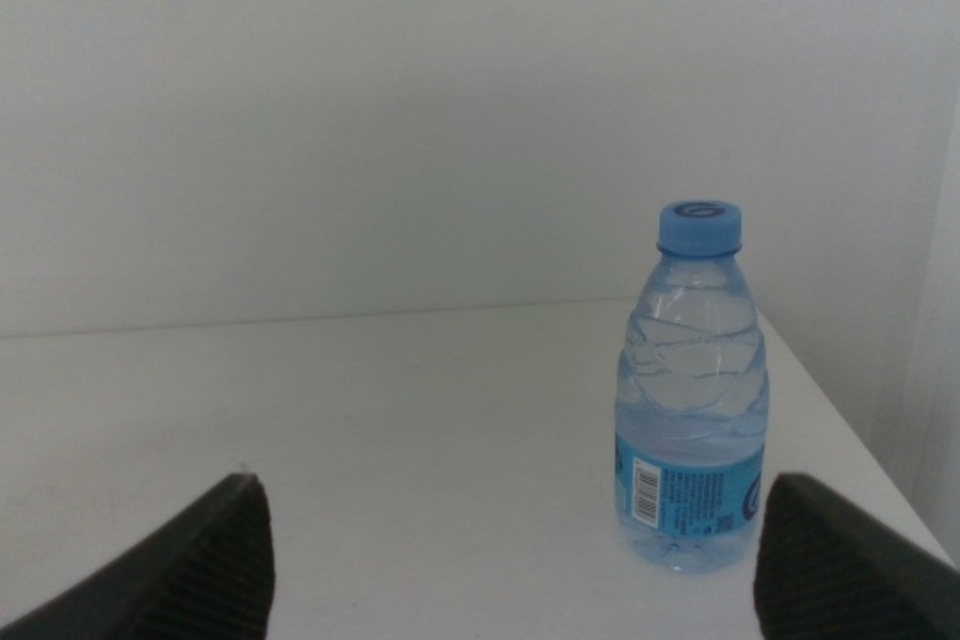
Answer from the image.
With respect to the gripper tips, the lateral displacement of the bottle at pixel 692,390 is 0.08 m right.
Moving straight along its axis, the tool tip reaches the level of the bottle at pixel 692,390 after 0.20 m.
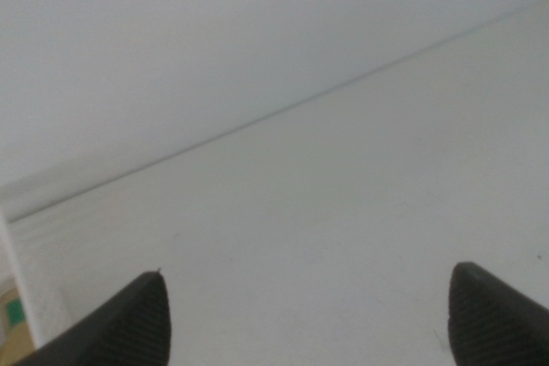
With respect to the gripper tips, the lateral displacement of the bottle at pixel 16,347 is 0.26 m left.
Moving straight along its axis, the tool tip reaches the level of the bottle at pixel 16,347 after 0.25 m.
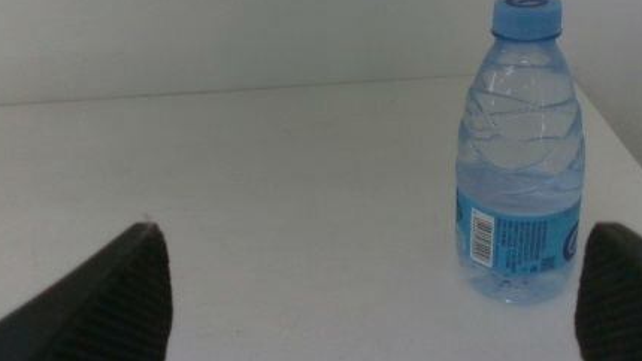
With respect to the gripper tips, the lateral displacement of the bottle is 0.08 m right.
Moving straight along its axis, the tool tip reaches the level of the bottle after 0.20 m.
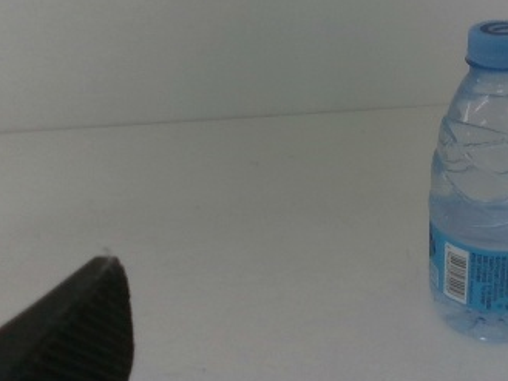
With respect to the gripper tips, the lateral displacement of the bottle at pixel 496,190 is 0.08 m right.
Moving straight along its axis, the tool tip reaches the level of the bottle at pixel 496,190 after 0.20 m.
